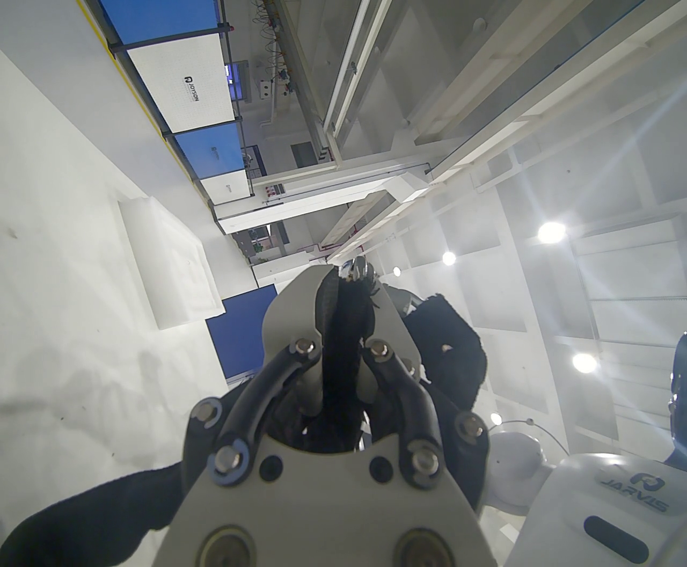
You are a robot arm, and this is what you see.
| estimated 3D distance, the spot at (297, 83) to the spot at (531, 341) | 6.68 m |
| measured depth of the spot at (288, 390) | 0.08 m |
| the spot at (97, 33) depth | 2.01 m |
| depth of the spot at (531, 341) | 4.03 m |
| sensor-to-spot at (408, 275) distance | 6.56 m |
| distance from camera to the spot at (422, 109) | 4.44 m |
